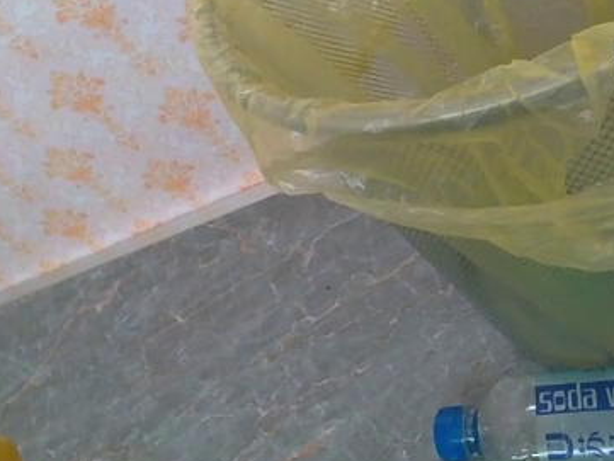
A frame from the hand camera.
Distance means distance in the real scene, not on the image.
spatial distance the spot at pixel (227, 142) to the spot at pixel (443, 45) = 280mm.
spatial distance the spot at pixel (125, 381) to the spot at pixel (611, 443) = 427mm.
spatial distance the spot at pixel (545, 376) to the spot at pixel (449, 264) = 93mm.
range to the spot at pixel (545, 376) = 358mm.
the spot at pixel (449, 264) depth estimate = 328mm.
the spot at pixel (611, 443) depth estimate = 319mm.
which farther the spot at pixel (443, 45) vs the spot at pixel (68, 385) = The spot at pixel (68, 385).
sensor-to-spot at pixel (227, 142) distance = 641mm.
